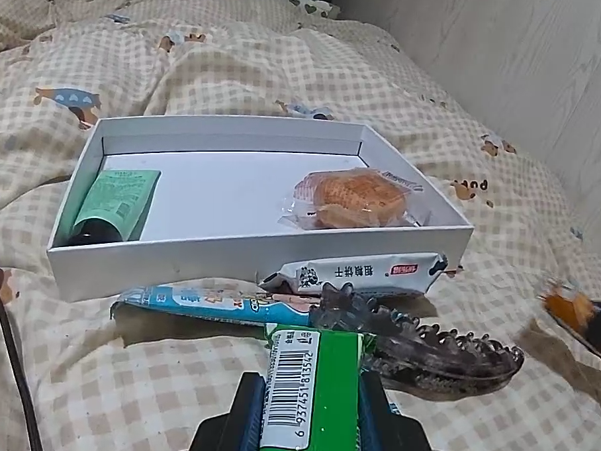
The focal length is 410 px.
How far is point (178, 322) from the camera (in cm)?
17.0
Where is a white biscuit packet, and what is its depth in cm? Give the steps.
Position in the image: (365, 275)
Endpoints: (271, 281), (443, 272)
Size in the image = √((443 - 271)² + (281 - 272)²) = 172 px
True size ≈ 8.5 cm
Depth = focal length · true size / size in the image = 410 · 8.5 / 172 = 20.3 cm
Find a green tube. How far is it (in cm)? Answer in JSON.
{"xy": [117, 206], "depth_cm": 23.3}
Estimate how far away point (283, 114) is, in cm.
39.4
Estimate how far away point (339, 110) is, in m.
0.427
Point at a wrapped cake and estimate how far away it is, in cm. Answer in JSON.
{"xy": [352, 199], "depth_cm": 25.7}
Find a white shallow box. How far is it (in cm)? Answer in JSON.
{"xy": [186, 262], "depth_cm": 21.1}
